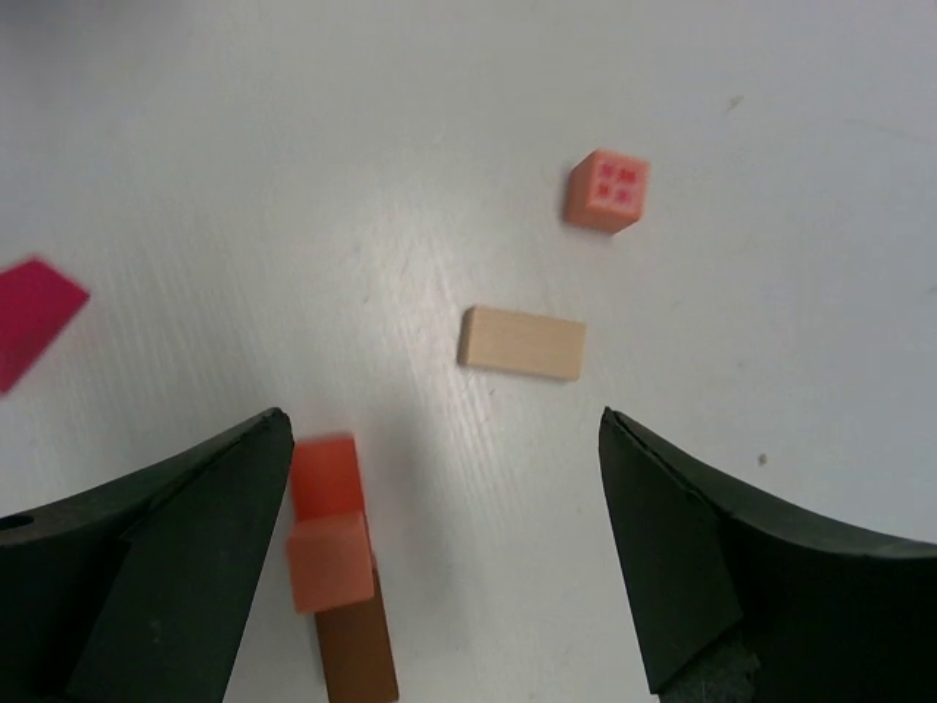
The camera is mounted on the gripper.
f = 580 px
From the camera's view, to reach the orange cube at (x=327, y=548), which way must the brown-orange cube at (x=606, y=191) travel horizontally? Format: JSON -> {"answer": "left"}
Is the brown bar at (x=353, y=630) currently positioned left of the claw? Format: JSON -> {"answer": true}
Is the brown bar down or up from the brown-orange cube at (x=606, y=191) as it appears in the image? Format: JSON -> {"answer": "down"}
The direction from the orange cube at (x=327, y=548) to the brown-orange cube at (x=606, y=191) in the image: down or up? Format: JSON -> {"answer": "up"}
